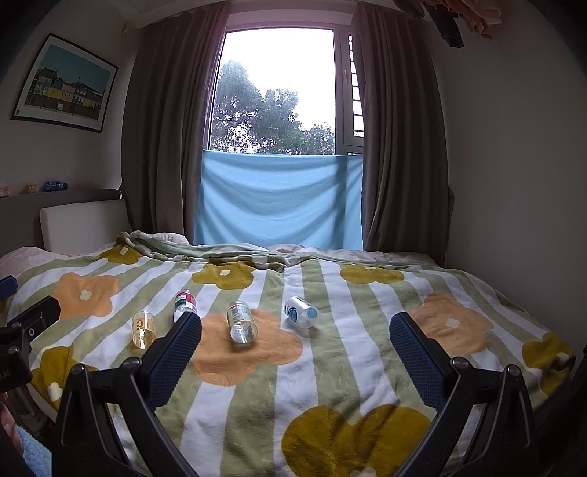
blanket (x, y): x=330, y=385
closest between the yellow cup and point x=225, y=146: the yellow cup
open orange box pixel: not in this picture
